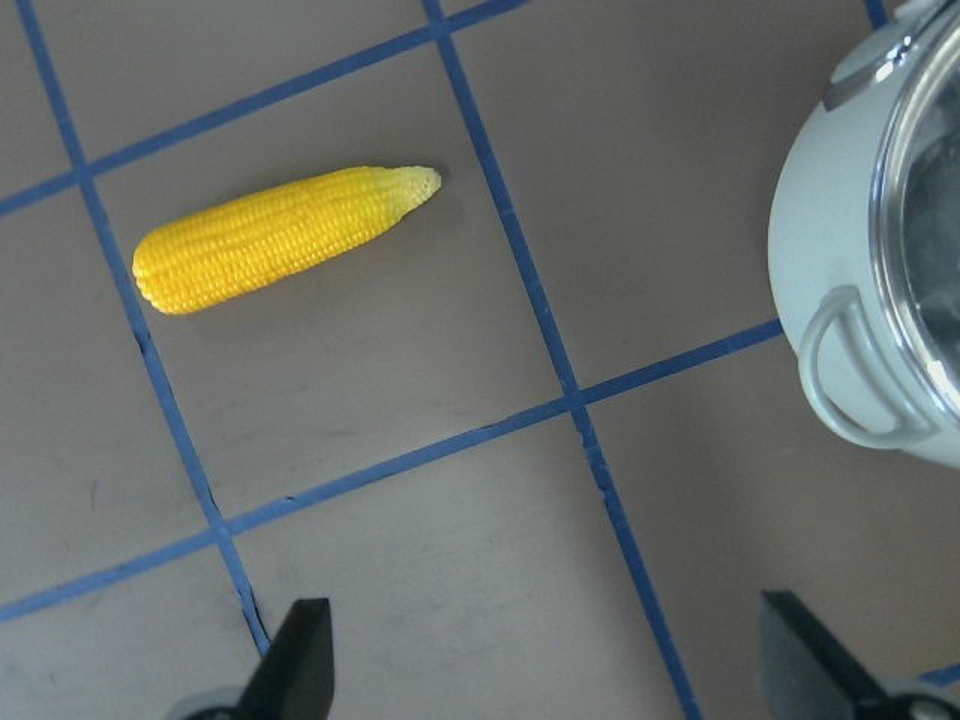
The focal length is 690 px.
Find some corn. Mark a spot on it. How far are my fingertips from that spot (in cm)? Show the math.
Where the fingertips would meet: at (537, 611), depth ≈ 16.0 cm
Corn: at (279, 240), depth ≈ 38.7 cm
Forward = object depth − fingertip depth = 38.7 − 16.0 = 22.7 cm
Right of the fingertips ≈ -12.7 cm
Down from the fingertips ≈ -12.4 cm
Straight-line distance = √(forward² + right² + down²) = √(22.7² + (-12.7)² + (-12.4)²) = 28.8 cm
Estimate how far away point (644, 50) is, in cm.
41.1
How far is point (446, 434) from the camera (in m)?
0.430
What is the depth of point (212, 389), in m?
0.437
